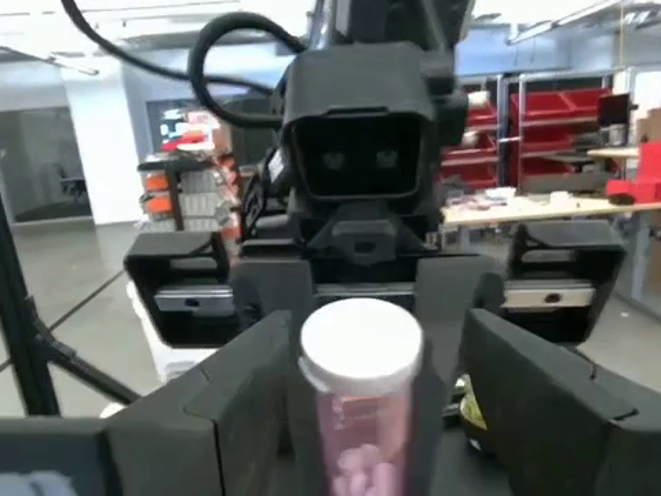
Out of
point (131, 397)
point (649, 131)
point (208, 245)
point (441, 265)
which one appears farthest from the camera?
point (649, 131)

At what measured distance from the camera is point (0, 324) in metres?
0.617

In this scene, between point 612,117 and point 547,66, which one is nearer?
point 612,117

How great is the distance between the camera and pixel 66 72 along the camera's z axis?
4931 millimetres

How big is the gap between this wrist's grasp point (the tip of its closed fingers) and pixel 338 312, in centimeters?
1.0

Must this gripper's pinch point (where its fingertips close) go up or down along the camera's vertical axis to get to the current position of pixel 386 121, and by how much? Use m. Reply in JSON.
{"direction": "up", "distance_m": 0.061}

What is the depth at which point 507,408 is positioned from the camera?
0.273 feet

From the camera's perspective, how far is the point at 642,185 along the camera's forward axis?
2.520 metres

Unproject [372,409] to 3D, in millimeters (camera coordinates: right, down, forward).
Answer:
(9, 35, 96)

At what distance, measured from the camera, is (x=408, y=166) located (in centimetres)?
16.4

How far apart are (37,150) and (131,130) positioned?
1.101 metres

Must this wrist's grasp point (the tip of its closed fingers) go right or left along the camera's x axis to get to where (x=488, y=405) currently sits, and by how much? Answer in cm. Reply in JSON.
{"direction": "right", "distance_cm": 2.1}

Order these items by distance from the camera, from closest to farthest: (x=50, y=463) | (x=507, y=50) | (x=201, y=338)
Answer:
(x=50, y=463) → (x=201, y=338) → (x=507, y=50)

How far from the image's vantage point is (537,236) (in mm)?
162

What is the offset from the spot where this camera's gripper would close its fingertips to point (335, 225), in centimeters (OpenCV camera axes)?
(-0.9, -2.8, 6.3)

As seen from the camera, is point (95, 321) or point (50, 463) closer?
point (50, 463)

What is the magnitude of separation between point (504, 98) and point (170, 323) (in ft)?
15.864

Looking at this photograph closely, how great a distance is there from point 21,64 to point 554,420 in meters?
6.190

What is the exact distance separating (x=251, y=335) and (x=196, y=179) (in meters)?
2.726

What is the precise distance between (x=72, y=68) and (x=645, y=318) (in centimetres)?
574.9

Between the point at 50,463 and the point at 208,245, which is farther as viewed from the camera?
the point at 208,245

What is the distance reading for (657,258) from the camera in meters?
3.203

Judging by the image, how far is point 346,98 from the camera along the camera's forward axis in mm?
147

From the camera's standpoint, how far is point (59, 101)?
16.320 ft

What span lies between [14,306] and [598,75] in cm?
538.7

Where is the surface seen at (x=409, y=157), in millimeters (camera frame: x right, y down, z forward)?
(29, -32, 160)

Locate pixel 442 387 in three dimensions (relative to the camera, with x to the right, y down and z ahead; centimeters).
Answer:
(3.3, 4.2, 13.2)
